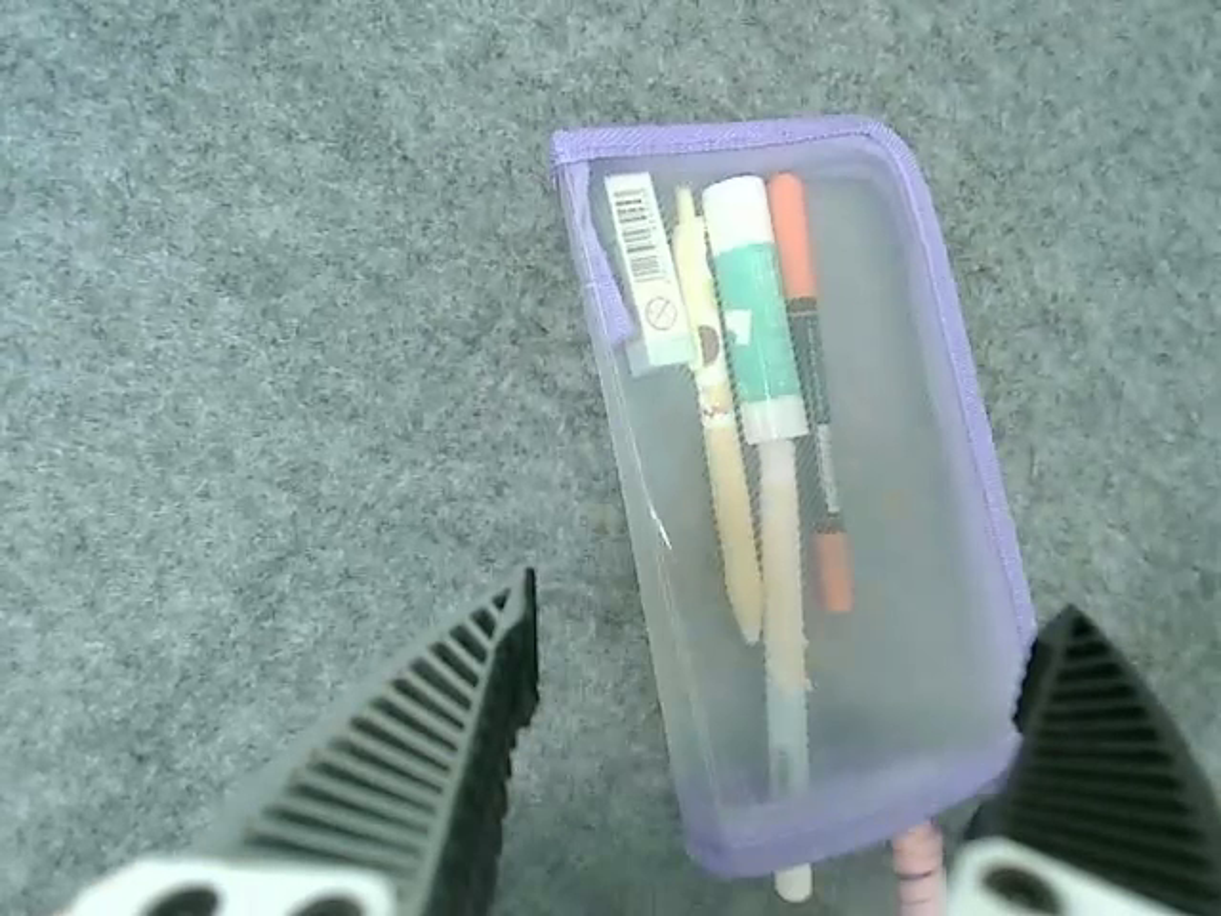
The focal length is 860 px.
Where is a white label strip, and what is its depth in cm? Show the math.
Pixel: (649, 287)
Opposite edges: (626, 175), (673, 364)
Span in pixels = sqrt((673 - 626)**2 + (364 - 175)**2) = 195 px
Actual span ~ 6.1 cm
Distance from the camera = focal length * actual span / span in pixels = 860 * 6.1 / 195 = 26.9 cm
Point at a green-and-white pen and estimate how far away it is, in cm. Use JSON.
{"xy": [758, 325], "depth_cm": 27.4}
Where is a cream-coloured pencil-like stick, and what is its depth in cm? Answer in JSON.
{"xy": [724, 487], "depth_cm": 27.2}
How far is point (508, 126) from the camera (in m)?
0.263
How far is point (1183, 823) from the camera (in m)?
0.079
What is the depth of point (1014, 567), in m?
0.296
